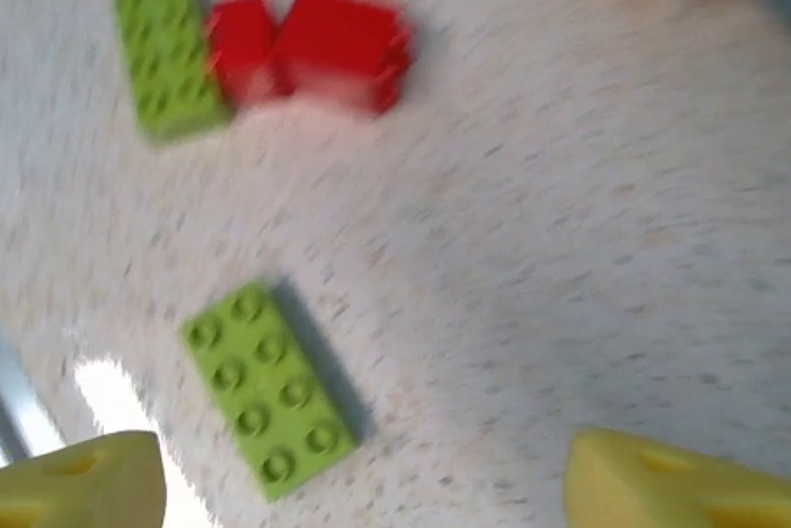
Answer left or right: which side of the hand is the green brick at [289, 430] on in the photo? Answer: Left
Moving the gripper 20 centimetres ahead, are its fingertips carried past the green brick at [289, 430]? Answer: Yes
